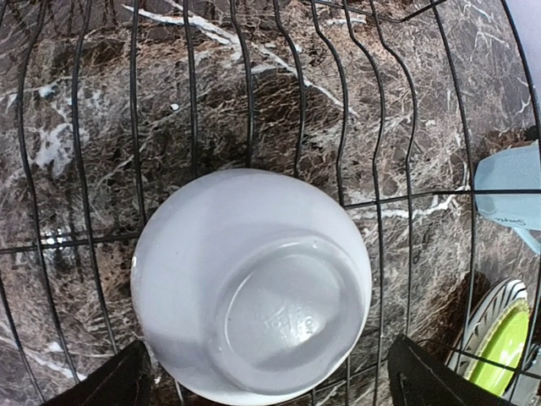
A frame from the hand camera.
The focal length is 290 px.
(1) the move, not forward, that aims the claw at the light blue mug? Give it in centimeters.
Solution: right: 22.0, up: 3.8
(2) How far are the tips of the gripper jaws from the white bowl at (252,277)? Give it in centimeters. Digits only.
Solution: 3.2
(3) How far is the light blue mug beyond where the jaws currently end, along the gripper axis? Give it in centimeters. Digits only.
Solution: 12.6
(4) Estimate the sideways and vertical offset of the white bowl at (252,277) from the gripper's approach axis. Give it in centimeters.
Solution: left: 0.6, up: 3.0
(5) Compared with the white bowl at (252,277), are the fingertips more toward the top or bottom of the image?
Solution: bottom
